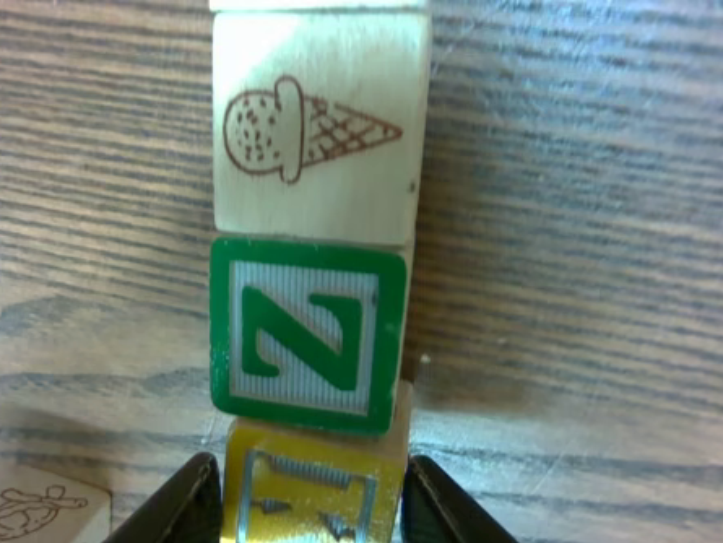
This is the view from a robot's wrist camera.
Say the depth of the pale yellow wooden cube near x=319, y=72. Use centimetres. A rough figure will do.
The camera sees the pale yellow wooden cube near x=319, y=72 at a depth of 7 cm.
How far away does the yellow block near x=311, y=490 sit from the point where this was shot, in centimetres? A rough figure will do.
Looking through the camera, the yellow block near x=311, y=490 is about 9 cm away.
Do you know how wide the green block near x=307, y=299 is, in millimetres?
To fit around the green block near x=307, y=299, the fingers should spread 29 mm.
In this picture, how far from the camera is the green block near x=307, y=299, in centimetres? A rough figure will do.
Seen from the camera, the green block near x=307, y=299 lies at a depth of 8 cm.
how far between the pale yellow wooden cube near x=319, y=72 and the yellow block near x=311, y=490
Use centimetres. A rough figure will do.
Measured point to point, the pale yellow wooden cube near x=319, y=72 and the yellow block near x=311, y=490 are 6 cm apart.
